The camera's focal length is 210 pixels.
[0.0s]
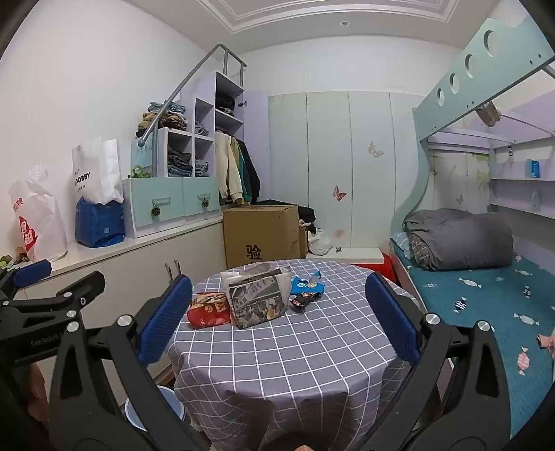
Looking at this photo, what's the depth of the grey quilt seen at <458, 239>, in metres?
Estimated at 1.003 m.
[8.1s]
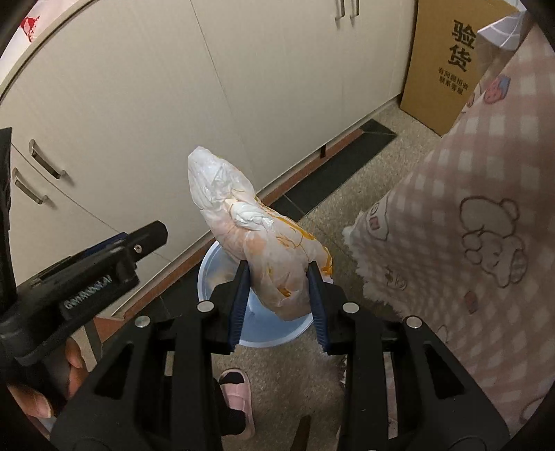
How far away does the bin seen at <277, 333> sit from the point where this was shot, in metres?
0.351 m.
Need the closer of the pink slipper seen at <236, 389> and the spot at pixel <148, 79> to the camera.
The spot at pixel <148, 79> is closer to the camera.
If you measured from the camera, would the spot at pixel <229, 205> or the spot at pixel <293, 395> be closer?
The spot at pixel <229, 205>.
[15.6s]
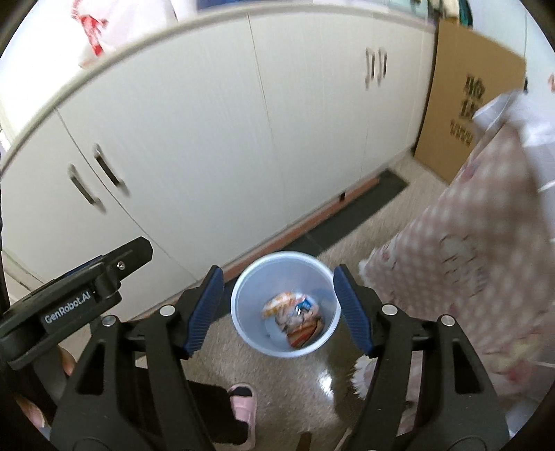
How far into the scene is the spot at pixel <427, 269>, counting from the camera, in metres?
About 0.220 m.
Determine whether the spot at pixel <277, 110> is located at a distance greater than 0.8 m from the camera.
no
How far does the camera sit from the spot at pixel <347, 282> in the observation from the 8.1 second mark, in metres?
Roughly 0.596 m from the viewpoint.
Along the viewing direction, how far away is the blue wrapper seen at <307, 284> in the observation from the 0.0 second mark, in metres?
The blue wrapper seen at <307, 284> in the observation from the 0.0 second mark sits about 0.528 m away.
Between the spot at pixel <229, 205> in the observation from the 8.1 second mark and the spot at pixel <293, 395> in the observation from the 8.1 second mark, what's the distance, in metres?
Roughly 0.638 m.
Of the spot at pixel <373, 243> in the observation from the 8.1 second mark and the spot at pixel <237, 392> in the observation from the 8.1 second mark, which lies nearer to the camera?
Going with the spot at pixel <373, 243> in the observation from the 8.1 second mark.
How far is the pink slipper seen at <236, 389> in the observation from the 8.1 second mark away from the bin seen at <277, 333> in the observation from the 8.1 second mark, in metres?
Close to 0.321 m.
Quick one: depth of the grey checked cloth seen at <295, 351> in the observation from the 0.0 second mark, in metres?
I'd estimate 0.309 m.
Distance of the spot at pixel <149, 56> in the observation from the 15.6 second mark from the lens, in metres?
Depth: 0.229 m.
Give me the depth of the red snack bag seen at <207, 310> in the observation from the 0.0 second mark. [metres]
It's roughly 0.393 m from the lens.
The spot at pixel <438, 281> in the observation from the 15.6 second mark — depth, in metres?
0.209 m or so.
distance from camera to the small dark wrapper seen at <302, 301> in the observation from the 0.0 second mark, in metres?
I'd estimate 0.445 m.
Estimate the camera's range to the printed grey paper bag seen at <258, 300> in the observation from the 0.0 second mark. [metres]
That's 0.414 m.
